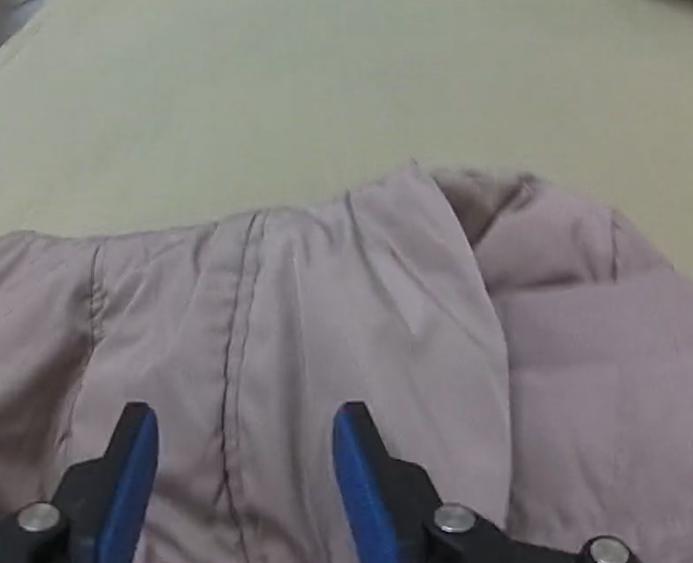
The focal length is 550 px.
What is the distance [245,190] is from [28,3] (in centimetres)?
209.9

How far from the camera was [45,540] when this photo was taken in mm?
65

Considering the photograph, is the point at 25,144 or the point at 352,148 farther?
the point at 25,144

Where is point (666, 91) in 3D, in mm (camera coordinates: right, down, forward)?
(262, -145, 360)

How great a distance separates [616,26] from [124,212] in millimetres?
483

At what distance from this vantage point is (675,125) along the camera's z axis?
333 millimetres

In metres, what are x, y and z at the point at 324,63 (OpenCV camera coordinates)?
(-0.015, -0.206, 0.487)

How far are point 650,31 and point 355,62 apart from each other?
0.295m

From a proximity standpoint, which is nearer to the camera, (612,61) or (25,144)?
(612,61)

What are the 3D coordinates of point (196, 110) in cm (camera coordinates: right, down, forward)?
(-13.8, -16.2, 48.3)

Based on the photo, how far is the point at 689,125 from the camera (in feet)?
1.081

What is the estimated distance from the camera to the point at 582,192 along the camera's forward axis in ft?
1.015

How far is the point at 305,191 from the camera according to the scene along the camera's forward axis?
1.197ft

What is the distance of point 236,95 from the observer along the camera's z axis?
48.6 centimetres

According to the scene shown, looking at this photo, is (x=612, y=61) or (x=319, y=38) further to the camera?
(x=319, y=38)

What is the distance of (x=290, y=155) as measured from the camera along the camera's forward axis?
0.397 meters

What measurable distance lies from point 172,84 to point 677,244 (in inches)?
19.76

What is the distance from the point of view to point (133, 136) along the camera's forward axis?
48.2 centimetres

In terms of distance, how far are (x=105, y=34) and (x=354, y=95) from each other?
0.550 meters

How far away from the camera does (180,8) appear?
0.723 m

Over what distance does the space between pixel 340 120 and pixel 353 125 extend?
1.5 centimetres
